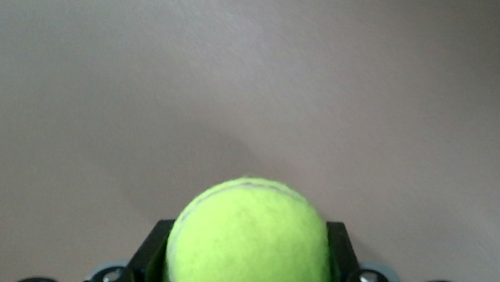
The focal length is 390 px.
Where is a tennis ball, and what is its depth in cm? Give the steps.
Position in the image: (249, 250)
Edges: (166, 257), (328, 257)
Size in pixels = 328 − 166 = 162 px
True size ≈ 5.4 cm
Distance = focal length × true size ÷ size in pixels = 390 × 5.4 ÷ 162 = 13.0 cm
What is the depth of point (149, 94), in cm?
22.6
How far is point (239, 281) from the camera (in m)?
0.120
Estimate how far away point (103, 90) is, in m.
0.229
